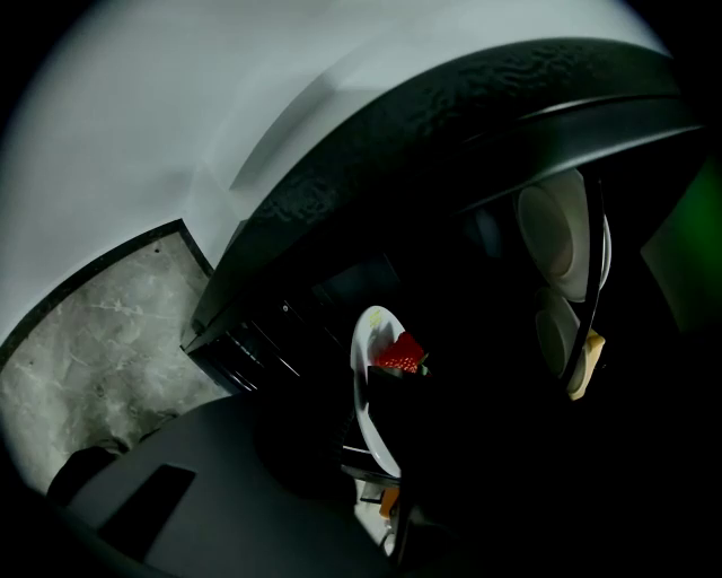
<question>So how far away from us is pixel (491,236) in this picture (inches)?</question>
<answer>10.9 inches</answer>
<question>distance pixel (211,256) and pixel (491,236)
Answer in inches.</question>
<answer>31.3 inches</answer>
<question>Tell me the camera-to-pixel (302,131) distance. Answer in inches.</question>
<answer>10.9 inches</answer>
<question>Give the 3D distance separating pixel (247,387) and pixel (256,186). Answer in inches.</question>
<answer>24.7 inches</answer>
